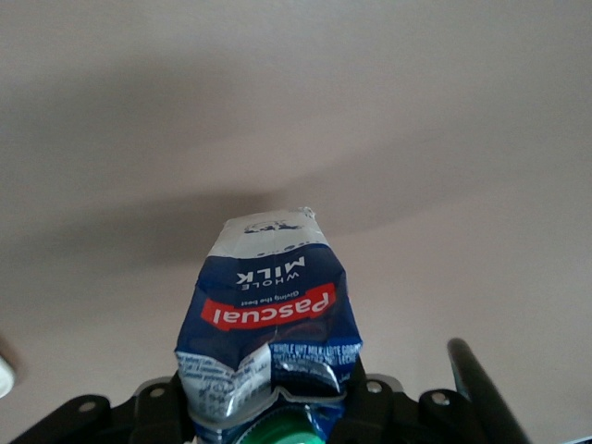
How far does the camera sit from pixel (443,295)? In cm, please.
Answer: 47.7
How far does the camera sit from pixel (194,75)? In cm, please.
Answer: 30.3
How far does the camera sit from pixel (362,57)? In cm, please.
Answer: 32.0
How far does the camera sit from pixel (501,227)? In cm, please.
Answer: 43.9
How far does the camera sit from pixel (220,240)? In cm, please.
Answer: 19.4
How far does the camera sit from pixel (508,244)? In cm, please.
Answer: 45.4
